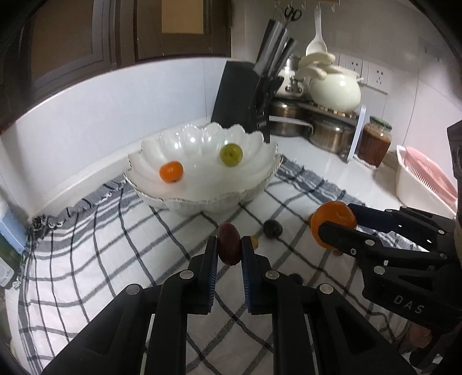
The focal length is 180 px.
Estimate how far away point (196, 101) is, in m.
0.457
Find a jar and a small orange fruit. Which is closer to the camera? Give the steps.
Jar: at (376, 140), depth ≈ 36.5 cm
Small orange fruit: at (170, 172), depth ≈ 31.6 cm
Compare the depths: 31.6 < 36.5
Closer to the camera: small orange fruit
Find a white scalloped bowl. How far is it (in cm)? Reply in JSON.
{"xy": [209, 186], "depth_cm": 33.0}
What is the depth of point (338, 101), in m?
0.347
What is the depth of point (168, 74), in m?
0.347
